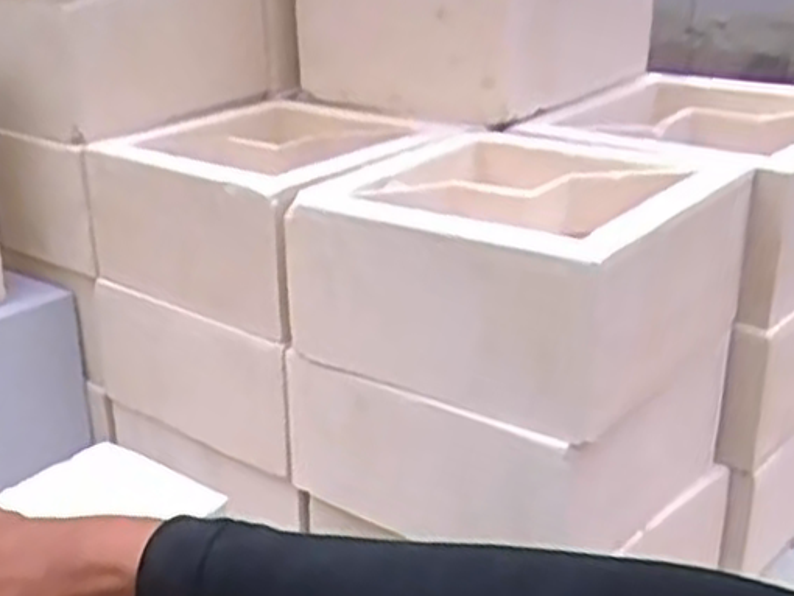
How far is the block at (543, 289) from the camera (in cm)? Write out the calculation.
Endpoints: (283, 253), (735, 316)
True size ≈ 27.5 cm
Apparent size = √((735 − 283)² + (316 − 253)²) = 456 px
Focal length ≈ 1050 px
Depth = focal length × true size ÷ apparent size = 1050 × 27.5 ÷ 456 = 63.3 cm
